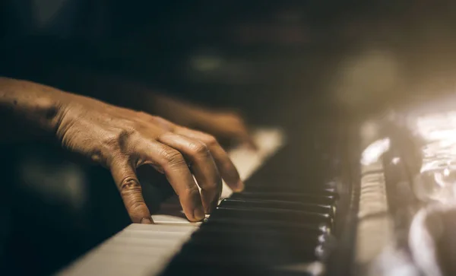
> Camera-to-black piano key located at (262, 225) range (m)?
0.528m, roughly.
> Give me the range from the camera to the piano key located at (278, 204). Use m.
It's roughly 0.580m from the lens.
> Longest visible extent of the piano key located at (278, 204) (m)?
I'd guess 0.088m.
> How long is the black piano key located at (262, 225) in actual size (m)?
Roughly 0.090m at its longest.
